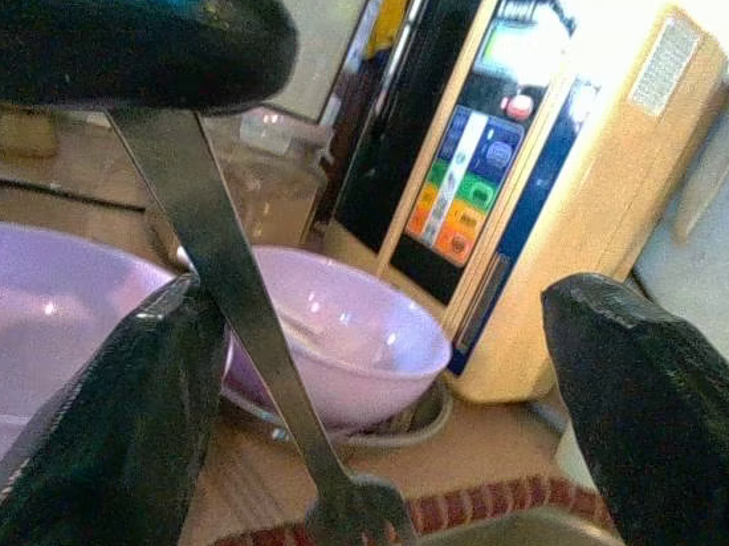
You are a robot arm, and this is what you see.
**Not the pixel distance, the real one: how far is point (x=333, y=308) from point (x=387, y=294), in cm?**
3.9 cm.

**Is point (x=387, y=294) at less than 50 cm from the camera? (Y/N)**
Y.

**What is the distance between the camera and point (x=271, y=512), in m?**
0.235 m.

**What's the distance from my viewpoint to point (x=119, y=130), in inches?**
2.6 in.

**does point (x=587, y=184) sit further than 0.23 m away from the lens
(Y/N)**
Y.

